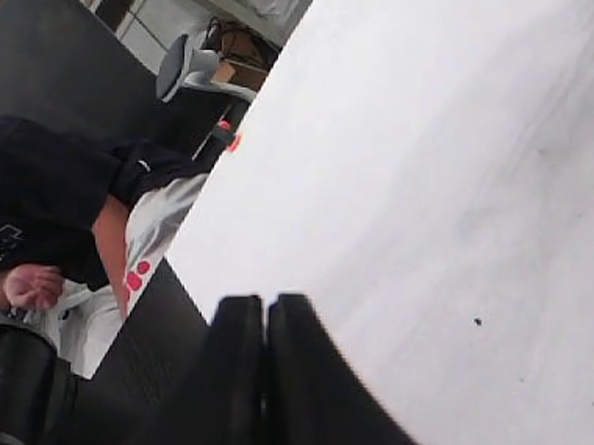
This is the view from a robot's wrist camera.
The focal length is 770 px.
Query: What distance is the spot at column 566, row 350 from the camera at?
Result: I'd say 0.311 m.
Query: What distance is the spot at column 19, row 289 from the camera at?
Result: I'd say 1.303 m.
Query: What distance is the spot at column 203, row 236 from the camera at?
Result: I'd say 0.665 m.
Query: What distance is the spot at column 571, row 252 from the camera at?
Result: I'd say 0.330 m.
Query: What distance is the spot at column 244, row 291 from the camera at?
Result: I'd say 0.556 m.
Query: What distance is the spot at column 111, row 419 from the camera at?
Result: I'd say 0.473 m.
